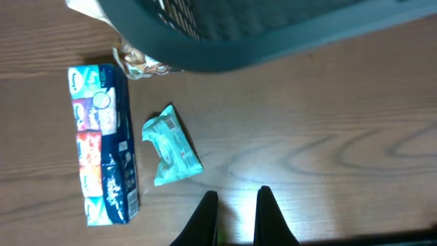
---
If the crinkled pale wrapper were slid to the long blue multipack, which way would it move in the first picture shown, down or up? down
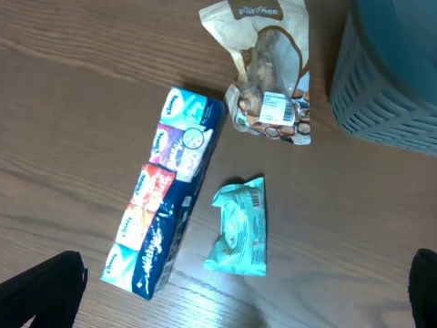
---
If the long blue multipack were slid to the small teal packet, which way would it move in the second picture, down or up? down
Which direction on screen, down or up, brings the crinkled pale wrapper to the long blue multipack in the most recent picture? down
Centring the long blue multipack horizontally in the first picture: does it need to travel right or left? right
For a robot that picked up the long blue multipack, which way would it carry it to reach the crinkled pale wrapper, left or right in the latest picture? right
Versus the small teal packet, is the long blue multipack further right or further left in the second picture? left
